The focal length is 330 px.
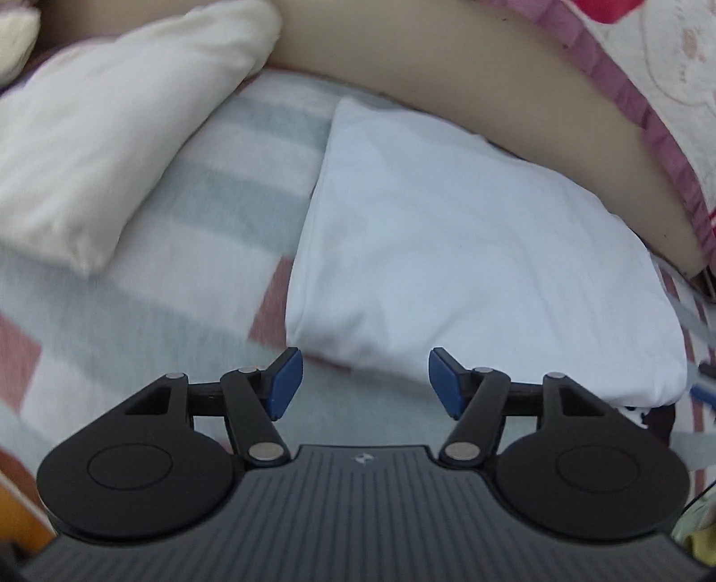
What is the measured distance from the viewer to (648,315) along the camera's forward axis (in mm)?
317

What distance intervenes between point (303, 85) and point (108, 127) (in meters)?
0.279

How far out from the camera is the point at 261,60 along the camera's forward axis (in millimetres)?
328

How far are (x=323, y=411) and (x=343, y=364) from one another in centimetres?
3.2

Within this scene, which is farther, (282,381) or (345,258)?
(345,258)

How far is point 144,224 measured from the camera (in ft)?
0.697

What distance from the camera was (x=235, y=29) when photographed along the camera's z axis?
0.275m

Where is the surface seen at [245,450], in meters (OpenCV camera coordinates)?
(-0.024, 0.035, 0.060)

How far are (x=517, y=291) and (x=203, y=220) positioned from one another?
261mm

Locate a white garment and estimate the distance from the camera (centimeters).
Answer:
(470,251), 26.5 centimeters

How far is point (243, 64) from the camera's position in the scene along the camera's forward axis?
291 mm

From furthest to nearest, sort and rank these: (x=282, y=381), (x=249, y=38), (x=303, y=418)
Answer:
(x=249, y=38) → (x=303, y=418) → (x=282, y=381)

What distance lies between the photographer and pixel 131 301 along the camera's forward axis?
0.182m

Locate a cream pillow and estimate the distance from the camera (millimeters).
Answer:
(112,126), 157 millimeters

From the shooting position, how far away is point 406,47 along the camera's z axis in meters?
0.349

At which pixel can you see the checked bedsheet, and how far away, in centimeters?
(188, 215), 22.9 centimeters

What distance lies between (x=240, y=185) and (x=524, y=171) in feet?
1.120

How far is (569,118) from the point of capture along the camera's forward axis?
361 mm

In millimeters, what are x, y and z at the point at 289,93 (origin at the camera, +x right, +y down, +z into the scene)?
(-89, -226, 353)

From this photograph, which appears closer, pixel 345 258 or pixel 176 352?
pixel 176 352
